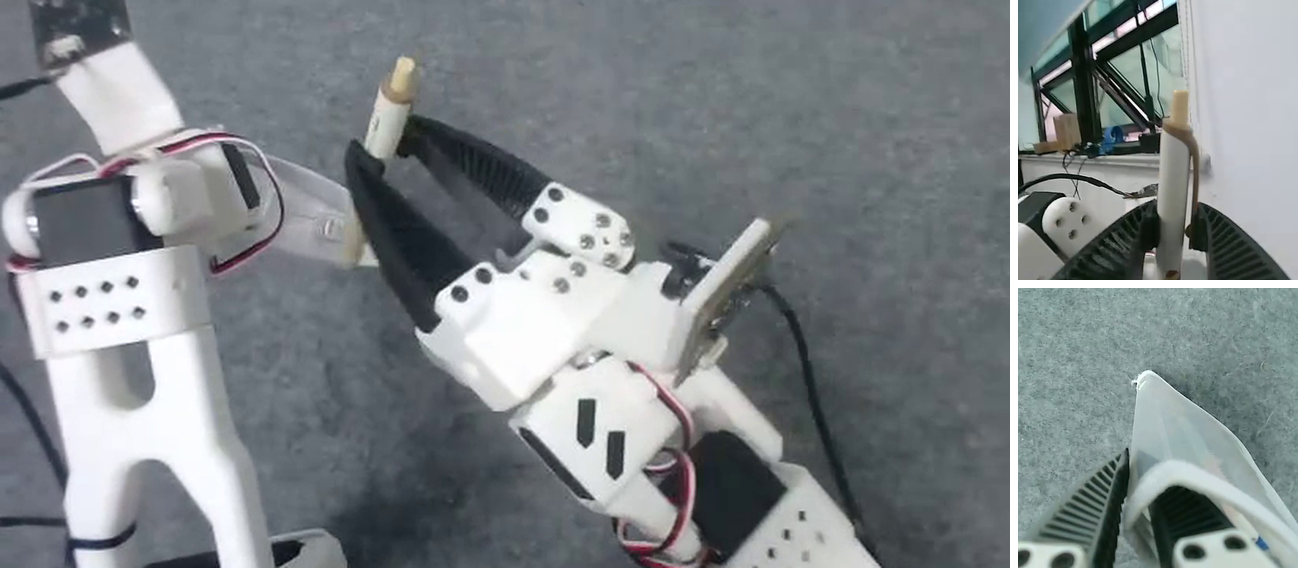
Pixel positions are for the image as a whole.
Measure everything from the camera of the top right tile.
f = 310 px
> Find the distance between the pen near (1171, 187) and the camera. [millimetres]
120mm.
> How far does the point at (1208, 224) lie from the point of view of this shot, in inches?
4.4in.
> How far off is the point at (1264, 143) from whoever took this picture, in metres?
0.568m.
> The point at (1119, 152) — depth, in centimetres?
108.9cm.
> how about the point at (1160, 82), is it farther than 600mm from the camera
Yes.
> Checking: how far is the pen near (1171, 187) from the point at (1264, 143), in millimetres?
489mm.
